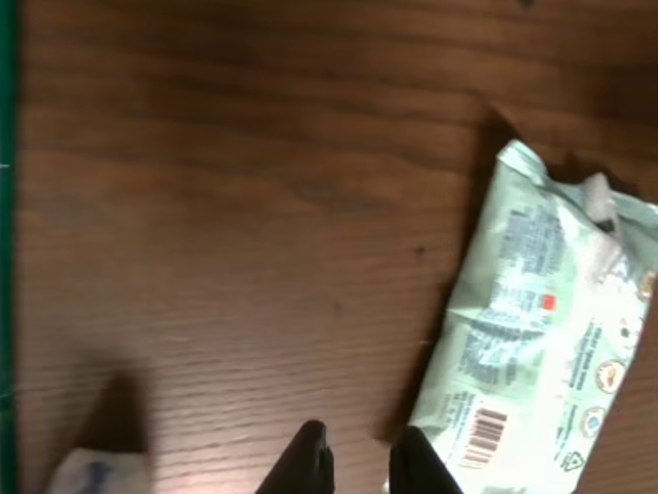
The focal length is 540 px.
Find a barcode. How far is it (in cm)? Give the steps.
Position in the image: (487, 423)
Edge pixels: (473, 468), (492, 411)
Apparent size = √((492 − 473)² + (468 − 411)²) = 60 px
Real size ≈ 2.2 cm
Distance from the camera = focal length × real size ÷ apparent size = 540 × 2.2 ÷ 60 = 19.8 cm
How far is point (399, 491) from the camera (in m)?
0.075
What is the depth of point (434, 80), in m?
0.202
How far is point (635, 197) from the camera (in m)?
0.231
